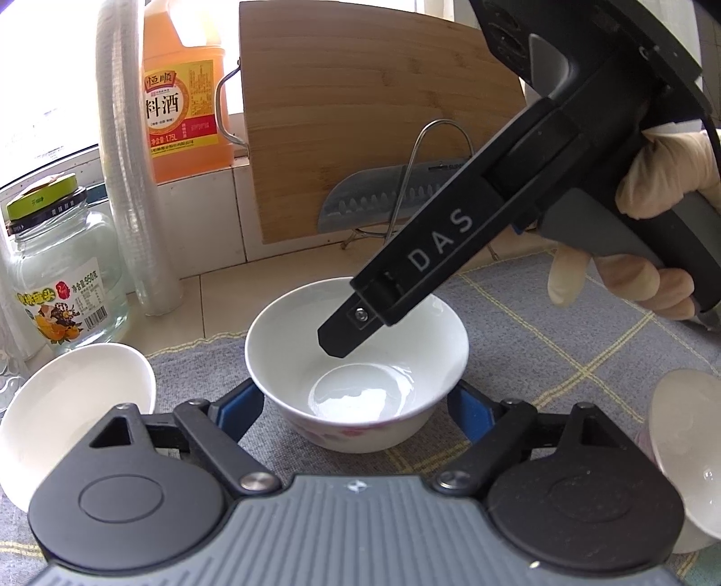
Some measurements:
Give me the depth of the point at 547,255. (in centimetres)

36.8

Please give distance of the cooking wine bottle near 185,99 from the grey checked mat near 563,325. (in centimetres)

41.0

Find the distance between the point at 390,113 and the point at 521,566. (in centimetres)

33.2

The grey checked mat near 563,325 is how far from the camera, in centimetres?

25.0

